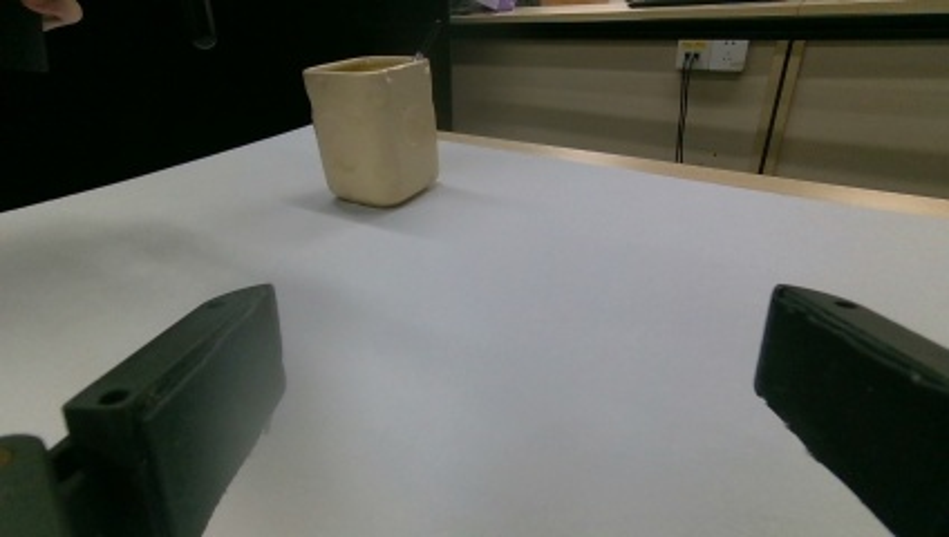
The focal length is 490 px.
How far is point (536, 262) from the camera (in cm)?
31.2
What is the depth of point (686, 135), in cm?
139.8
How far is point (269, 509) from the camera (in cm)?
17.3
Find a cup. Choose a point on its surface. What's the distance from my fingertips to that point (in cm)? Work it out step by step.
Where the fingertips would meet: at (512, 296), depth: about 11.2 cm
Cup: at (368, 92), depth: about 35.4 cm
Forward = object depth - fingertip depth = 35.4 - 11.2 = 24.2 cm
Right of the fingertips: about -8.6 cm
Down from the fingertips: about -13.4 cm
Total distance = sqrt(forward^2 + right^2 + down^2) = sqrt(24.2^2 + (-8.6)^2 + (-13.4)^2) = 29.0 cm
